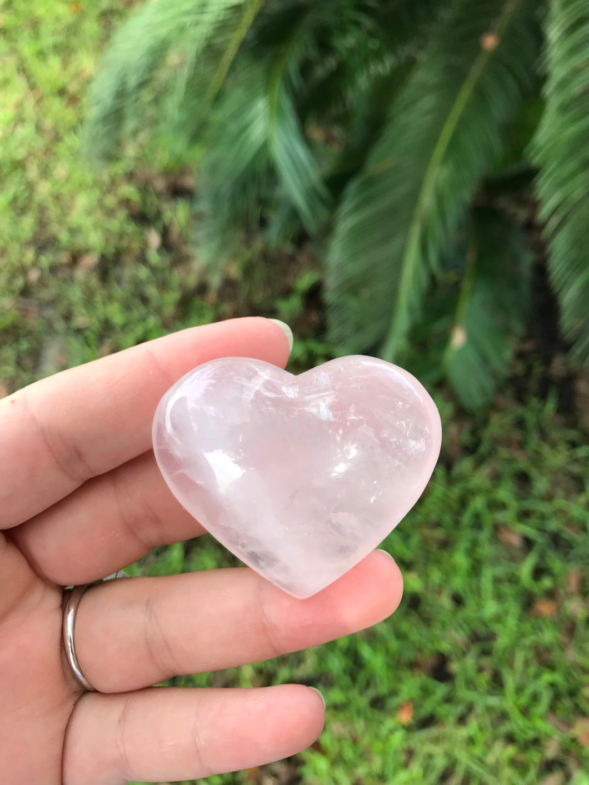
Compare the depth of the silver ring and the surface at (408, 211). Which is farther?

the surface at (408, 211)

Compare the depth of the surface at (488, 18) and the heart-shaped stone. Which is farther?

the surface at (488, 18)

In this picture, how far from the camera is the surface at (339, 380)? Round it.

around 7 inches

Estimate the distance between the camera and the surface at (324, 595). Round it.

around 7 inches

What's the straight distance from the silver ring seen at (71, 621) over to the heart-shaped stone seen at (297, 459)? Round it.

around 2 inches

